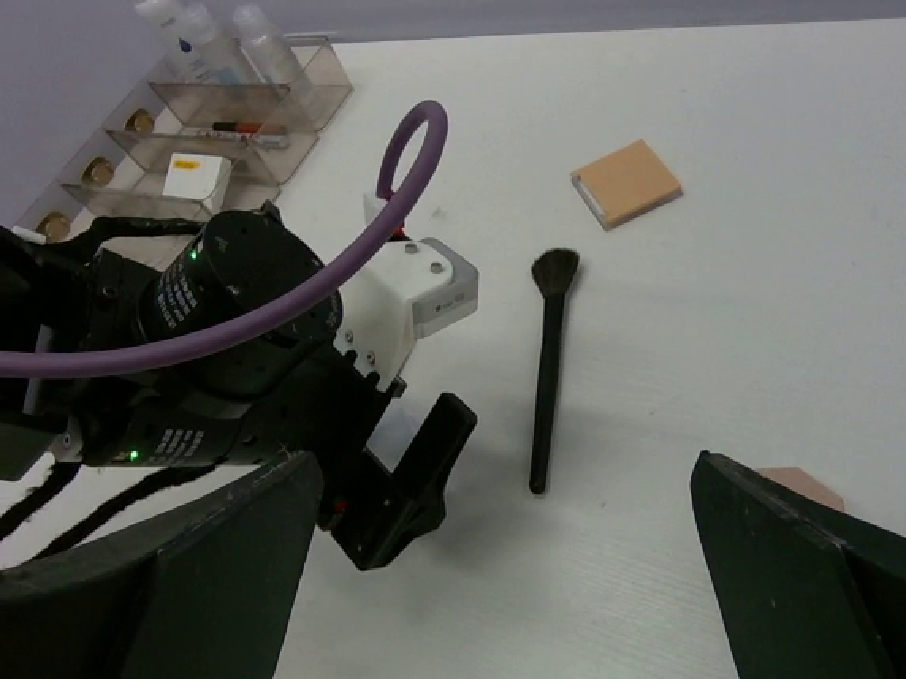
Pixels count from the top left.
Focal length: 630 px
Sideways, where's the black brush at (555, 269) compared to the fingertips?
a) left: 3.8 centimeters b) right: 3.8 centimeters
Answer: b
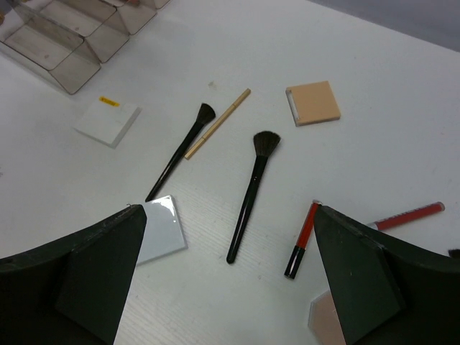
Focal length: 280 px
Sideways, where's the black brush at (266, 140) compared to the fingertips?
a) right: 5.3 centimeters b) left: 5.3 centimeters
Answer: a
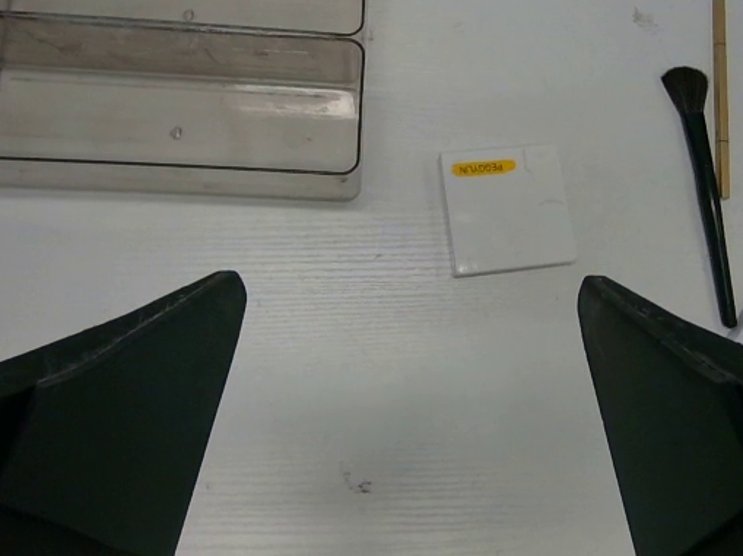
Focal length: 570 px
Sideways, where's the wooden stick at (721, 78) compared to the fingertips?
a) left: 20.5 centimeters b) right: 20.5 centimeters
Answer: b
